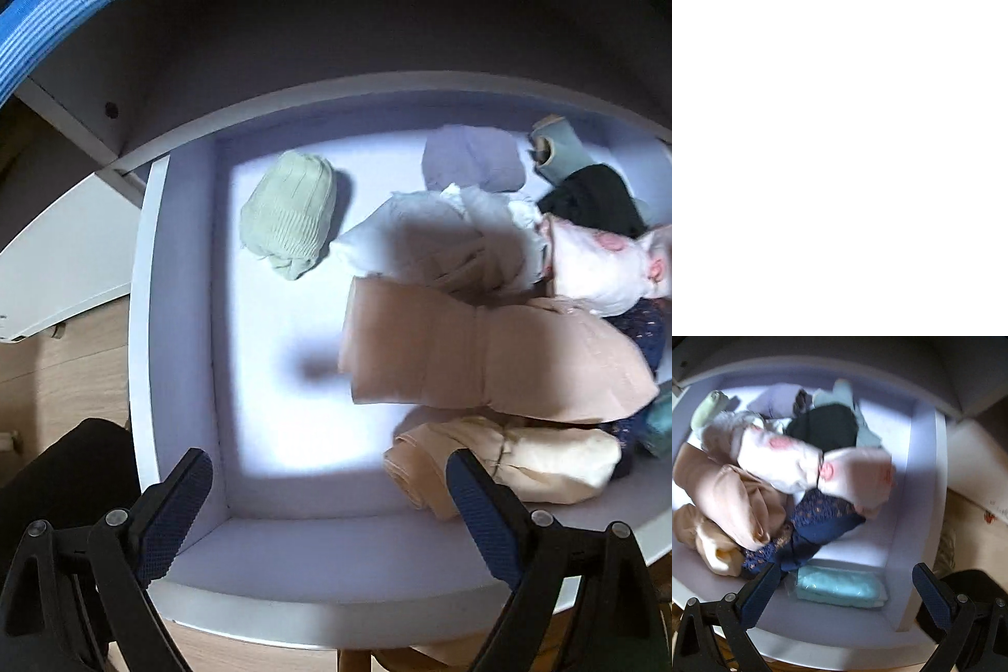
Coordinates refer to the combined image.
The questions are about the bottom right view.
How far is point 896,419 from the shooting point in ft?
0.84

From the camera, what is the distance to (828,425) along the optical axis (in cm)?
18.4

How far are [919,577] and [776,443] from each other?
0.19m

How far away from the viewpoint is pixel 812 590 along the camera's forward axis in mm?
194

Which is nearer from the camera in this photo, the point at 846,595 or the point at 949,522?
the point at 846,595

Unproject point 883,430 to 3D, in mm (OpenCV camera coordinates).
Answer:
(75, -131, 254)

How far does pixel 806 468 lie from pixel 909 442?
0.20 m

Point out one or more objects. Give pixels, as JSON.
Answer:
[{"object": "navy lace garment", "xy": [818, 524]}, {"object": "teal wrapped pack", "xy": [839, 587]}]

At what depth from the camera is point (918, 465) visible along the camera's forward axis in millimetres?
214

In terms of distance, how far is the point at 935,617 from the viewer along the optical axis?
0.196 feet

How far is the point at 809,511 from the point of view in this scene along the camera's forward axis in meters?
0.19

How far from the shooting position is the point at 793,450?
0.538 feet

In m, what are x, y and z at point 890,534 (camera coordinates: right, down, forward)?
(0.082, 0.049, 0.245)

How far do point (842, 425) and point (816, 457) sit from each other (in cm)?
5.7

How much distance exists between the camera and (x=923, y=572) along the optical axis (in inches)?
3.36

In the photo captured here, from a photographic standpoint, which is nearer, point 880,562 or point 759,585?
point 759,585

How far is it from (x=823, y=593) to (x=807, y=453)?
7.13 inches
